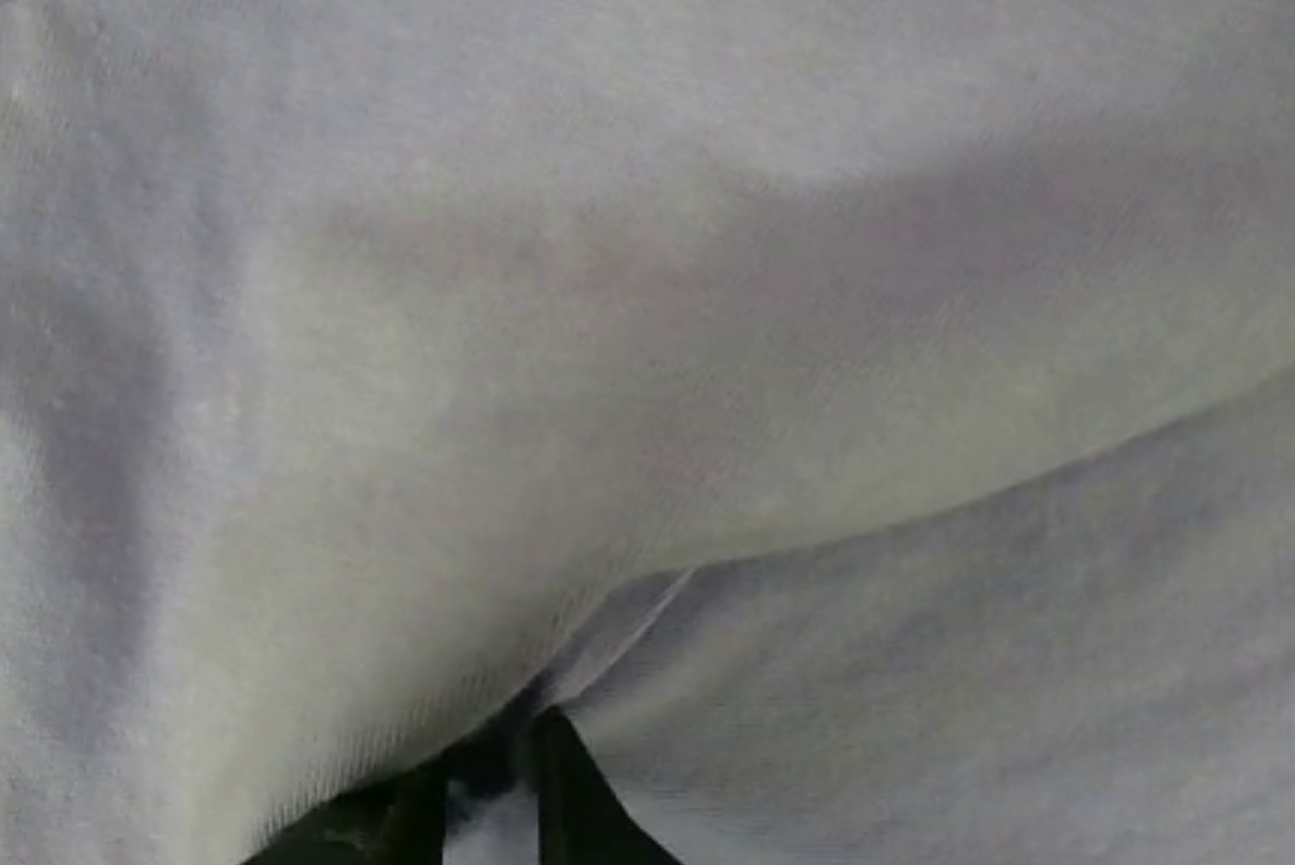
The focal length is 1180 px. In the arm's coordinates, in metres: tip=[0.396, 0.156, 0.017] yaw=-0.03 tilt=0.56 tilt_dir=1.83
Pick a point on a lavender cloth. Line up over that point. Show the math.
Lavender cloth: at (450, 273)
Where the gripper would land: (492, 737)
Offset right in the image ≈ -0.003 m
Offset up in the image ≈ 0.058 m
Image right, in the arm's axes = (cos(yaw), sin(yaw)) = (cos(-0.03), sin(-0.03)) = (1.000, -0.030)
Image up, in the arm's axes = (-sin(yaw), cos(yaw)) = (0.030, 1.000)
Move = offset right · image right + offset up · image up = -0.003 · (1.000, -0.030) + 0.058 · (0.030, 1.000) = (-0.001, 0.058) m
Goal = tip + move = (0.396, 0.156) + (-0.001, 0.058) = (0.395, 0.214) m
Distance to move = √((-0.001)² + 0.058²) = 0.058 m
Already lined up (within 0.02 m)? 0.058 ≥ 0.02, so no
